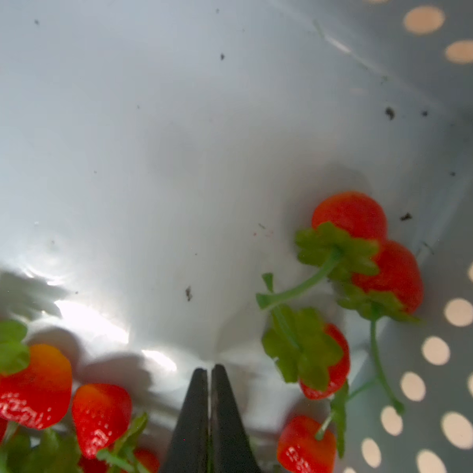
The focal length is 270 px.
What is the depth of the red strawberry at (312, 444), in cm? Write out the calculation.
Real span ~ 2.4 cm
Opposite edges: (277, 444), (335, 444)
Span in pixels = 335 - 277 = 58 px
Distance = focal length * real span / span in pixels = 270 * 2.4 / 58 = 11.2 cm
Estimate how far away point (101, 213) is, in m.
0.091
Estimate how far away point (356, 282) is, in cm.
9.6
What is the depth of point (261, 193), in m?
0.095
